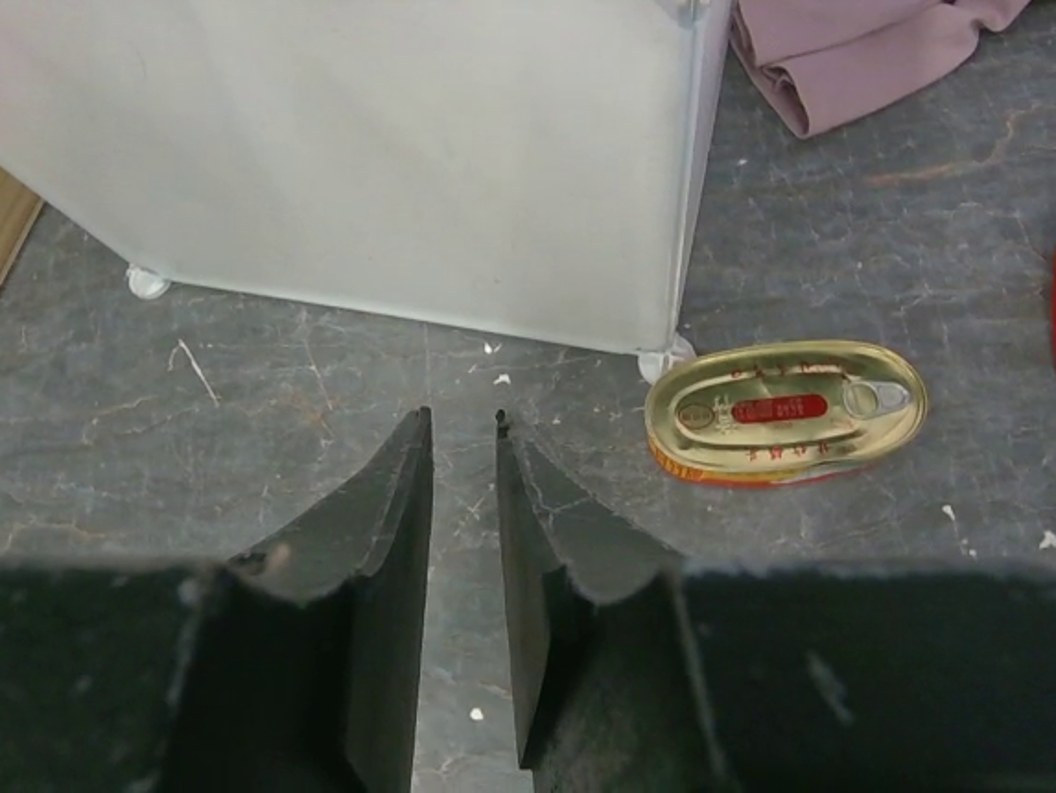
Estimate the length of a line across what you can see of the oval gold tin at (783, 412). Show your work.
Physical span ≈ 14.8 cm
Opposite edges: (648, 428), (928, 397)
Span in the image = √((928 - 648)² + (428 - 397)²) = 282 px
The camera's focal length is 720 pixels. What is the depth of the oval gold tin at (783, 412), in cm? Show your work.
Distance from the camera = focal length · physical span / span in the image = 720 · 14.8 / 282 = 37.8 cm
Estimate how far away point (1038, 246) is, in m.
0.439
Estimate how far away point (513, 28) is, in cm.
22.6
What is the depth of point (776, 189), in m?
0.491
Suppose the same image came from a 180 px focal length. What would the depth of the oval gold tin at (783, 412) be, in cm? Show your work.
Distance from the camera = focal length · physical span / span in the image = 180 · 14.8 / 282 = 9.4 cm
